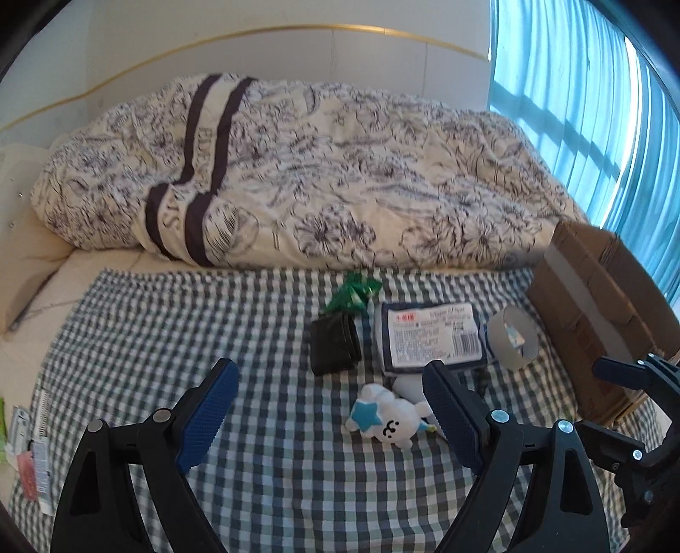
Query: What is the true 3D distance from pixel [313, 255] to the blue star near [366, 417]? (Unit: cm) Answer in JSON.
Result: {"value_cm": 23.5}
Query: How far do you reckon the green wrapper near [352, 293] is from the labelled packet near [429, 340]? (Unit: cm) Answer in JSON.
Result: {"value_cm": 11.6}
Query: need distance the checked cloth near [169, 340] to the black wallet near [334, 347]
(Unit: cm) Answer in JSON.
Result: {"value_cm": 22.1}
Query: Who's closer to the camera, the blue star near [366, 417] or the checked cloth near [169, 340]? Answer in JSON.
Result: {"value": "blue star"}
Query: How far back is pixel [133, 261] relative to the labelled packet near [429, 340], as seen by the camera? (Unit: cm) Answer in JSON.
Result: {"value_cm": 18.5}
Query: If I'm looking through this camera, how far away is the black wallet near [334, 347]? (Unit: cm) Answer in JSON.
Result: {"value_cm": 26.5}
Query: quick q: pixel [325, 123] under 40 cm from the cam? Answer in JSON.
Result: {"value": false}
